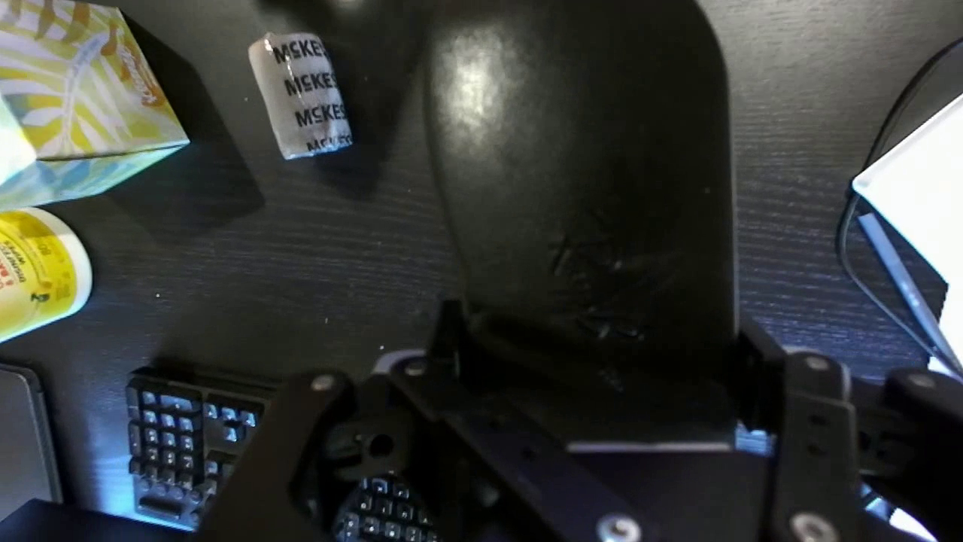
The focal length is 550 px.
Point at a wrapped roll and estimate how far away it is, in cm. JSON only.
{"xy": [300, 93], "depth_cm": 36.5}
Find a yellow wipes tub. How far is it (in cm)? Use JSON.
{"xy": [38, 275], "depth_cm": 45.6}
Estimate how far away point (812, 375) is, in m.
0.117
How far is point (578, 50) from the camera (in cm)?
12.1
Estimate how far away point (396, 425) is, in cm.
11.4
